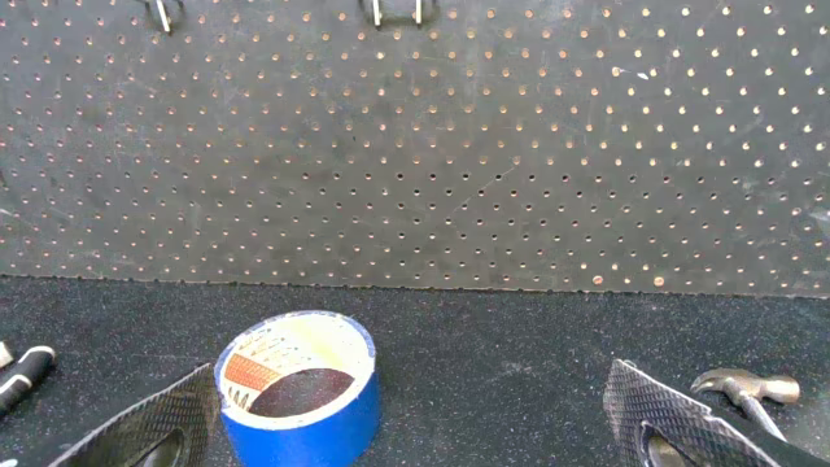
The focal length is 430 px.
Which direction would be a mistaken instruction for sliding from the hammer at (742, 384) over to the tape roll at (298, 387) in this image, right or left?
Right

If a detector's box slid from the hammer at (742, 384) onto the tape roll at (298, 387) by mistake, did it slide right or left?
Left

